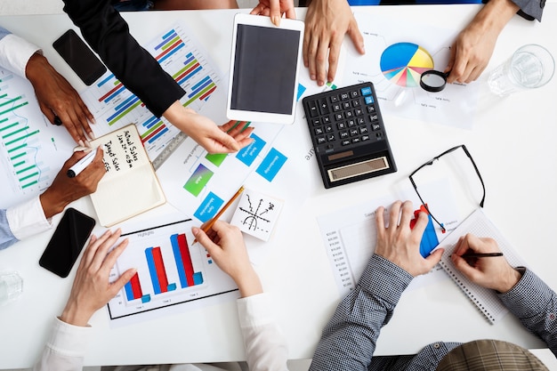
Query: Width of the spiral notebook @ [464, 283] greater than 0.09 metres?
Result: Yep
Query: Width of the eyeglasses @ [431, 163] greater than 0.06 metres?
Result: Yep
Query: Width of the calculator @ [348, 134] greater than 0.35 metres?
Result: Nope
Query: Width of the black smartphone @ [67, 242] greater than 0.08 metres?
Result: Nope
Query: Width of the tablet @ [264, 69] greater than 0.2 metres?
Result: Nope
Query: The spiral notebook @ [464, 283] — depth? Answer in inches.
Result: Roughly 45.6 inches
